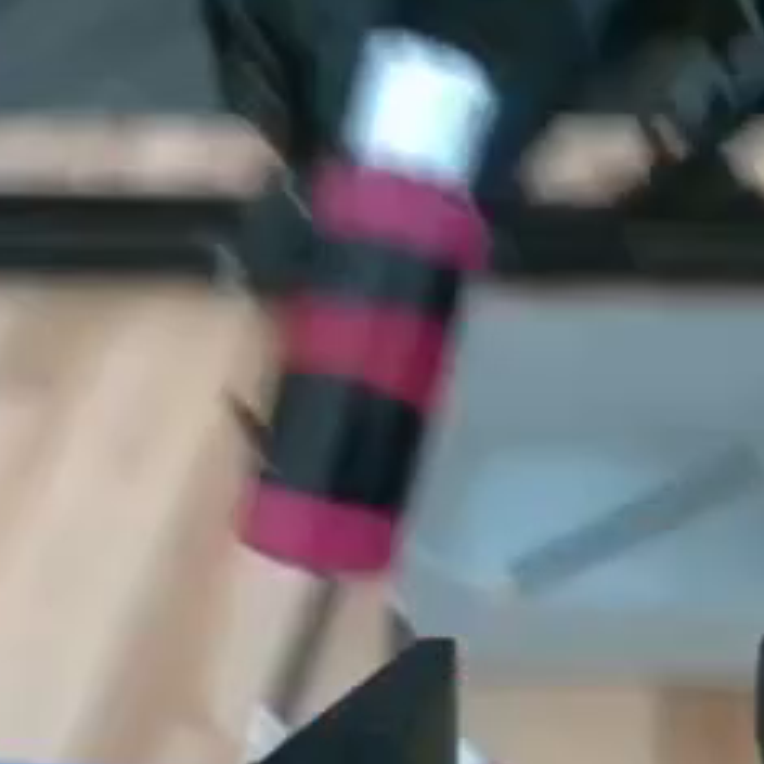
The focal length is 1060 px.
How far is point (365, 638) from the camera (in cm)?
43.0
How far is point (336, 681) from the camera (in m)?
0.42
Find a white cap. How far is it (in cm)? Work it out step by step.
Pixel: (424, 102)
Edge pixels: (352, 89), (490, 127)
Size in the image = √((490 − 352)² + (127 − 89)²) = 143 px
True size ≈ 2.8 cm
Distance from the camera = focal length × true size ÷ size in the image = 1060 × 2.8 ÷ 143 = 20.8 cm
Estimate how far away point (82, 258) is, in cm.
62.0
